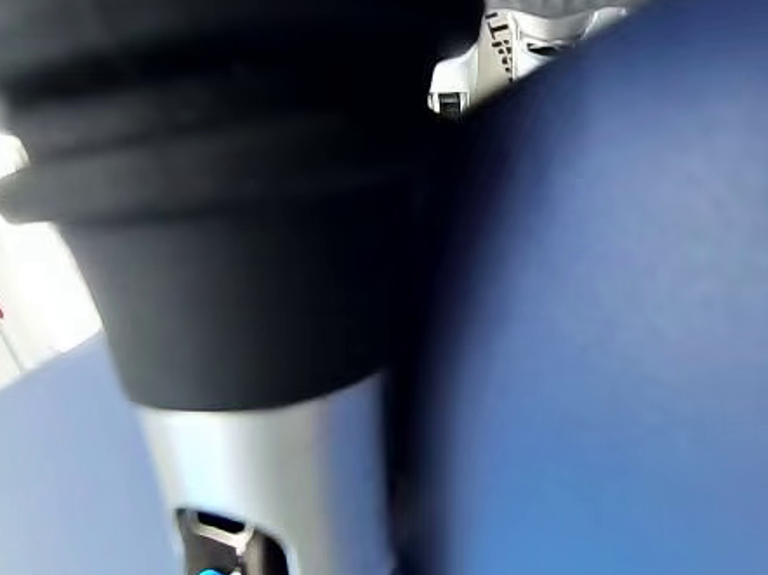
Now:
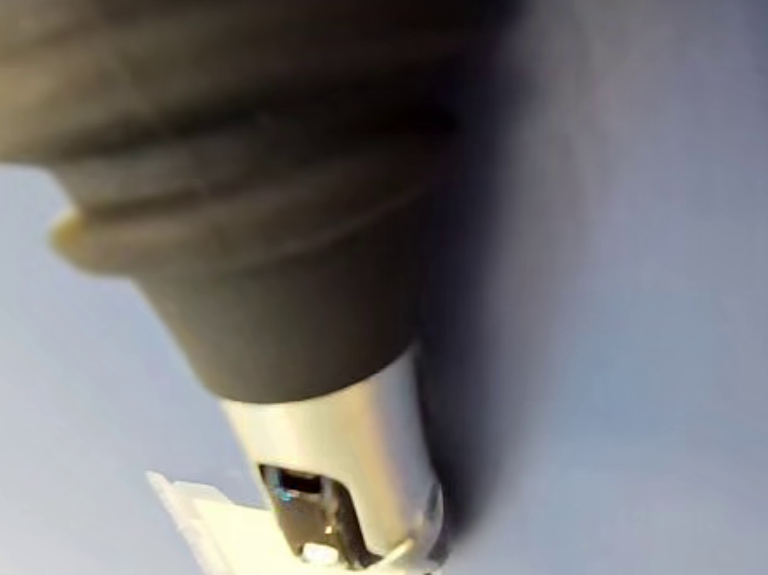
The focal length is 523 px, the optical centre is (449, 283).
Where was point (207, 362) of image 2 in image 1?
on the gripper
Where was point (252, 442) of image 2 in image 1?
on the gripper
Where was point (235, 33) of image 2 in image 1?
on the gripper
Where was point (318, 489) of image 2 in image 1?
on the gripper
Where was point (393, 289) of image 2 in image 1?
on the gripper
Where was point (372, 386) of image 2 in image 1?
on the gripper
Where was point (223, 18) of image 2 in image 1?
on the gripper
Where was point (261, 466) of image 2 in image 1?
on the gripper
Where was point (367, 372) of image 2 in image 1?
on the gripper
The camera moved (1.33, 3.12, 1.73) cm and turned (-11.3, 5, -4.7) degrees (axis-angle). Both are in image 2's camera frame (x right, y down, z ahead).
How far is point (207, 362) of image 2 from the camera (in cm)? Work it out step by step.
Same point in image 1: it moves with the camera, so can't triangulate
Estimated depth: about 8.9 cm
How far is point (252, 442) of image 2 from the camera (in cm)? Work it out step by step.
Same point in image 1: it moves with the camera, so can't triangulate
Estimated depth: about 10.1 cm
